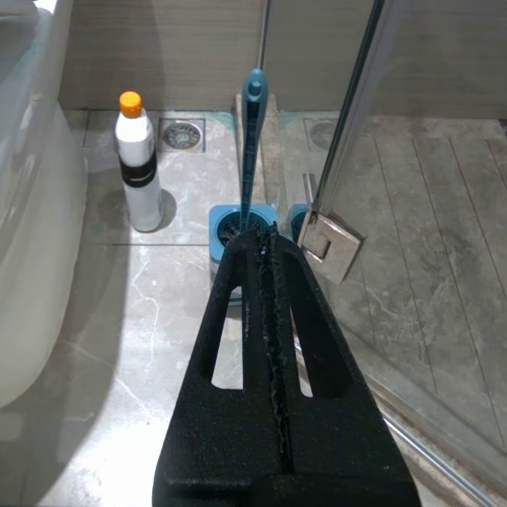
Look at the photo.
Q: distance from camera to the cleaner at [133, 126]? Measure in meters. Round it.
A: 0.66 meters
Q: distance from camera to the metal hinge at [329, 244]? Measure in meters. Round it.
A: 0.49 meters
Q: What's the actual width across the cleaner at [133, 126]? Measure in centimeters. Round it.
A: 5 centimeters
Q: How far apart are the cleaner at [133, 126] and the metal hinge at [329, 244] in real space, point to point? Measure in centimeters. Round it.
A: 33 centimeters
